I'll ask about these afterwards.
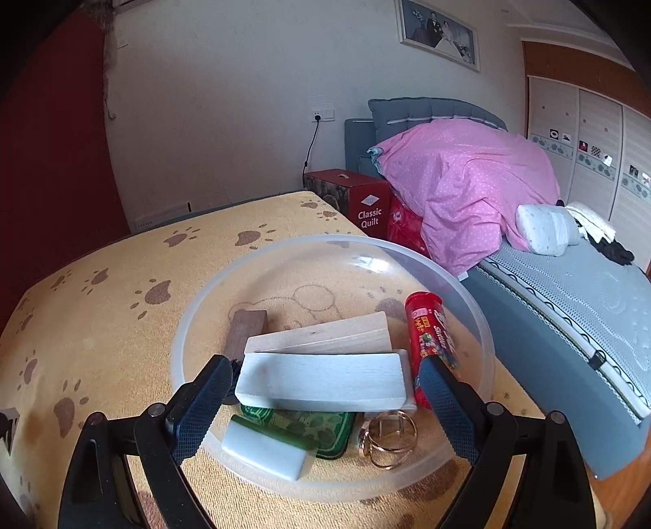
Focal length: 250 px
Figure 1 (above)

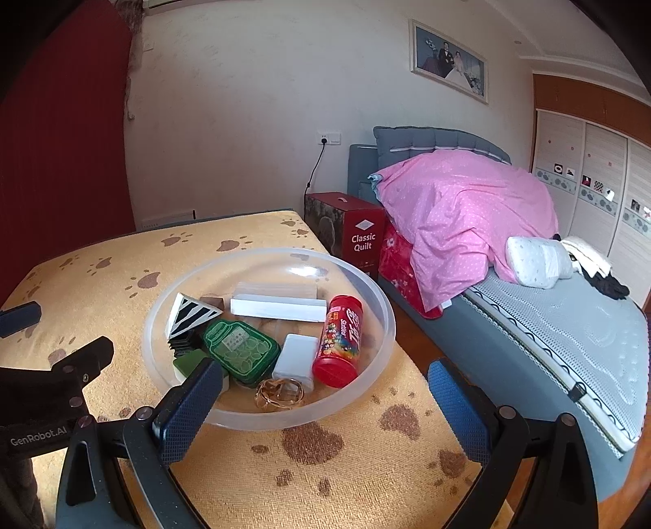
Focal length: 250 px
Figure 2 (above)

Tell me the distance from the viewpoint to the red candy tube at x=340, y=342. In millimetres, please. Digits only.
178
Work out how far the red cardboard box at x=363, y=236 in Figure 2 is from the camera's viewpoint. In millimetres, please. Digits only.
1345
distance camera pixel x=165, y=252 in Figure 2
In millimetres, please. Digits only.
352
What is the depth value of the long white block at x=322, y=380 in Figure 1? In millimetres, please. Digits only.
127
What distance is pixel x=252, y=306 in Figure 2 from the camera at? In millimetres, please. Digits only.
220
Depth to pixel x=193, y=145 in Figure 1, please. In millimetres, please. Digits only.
1151
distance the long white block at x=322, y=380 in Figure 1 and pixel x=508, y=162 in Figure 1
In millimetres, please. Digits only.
1349
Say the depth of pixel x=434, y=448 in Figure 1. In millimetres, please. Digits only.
95
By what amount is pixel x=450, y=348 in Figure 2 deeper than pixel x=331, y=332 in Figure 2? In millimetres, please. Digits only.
847
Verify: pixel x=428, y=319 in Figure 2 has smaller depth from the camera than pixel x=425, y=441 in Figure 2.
no
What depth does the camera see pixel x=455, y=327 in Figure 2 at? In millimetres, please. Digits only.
1002
